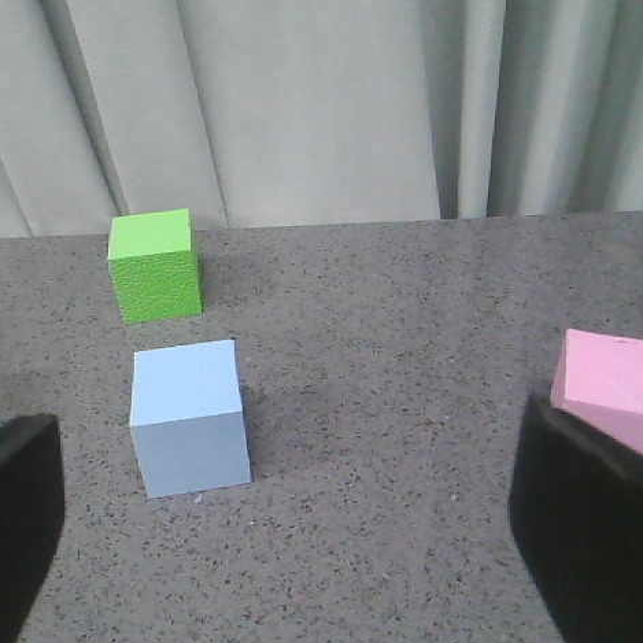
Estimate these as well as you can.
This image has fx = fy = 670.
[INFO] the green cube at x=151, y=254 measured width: 6.2 cm
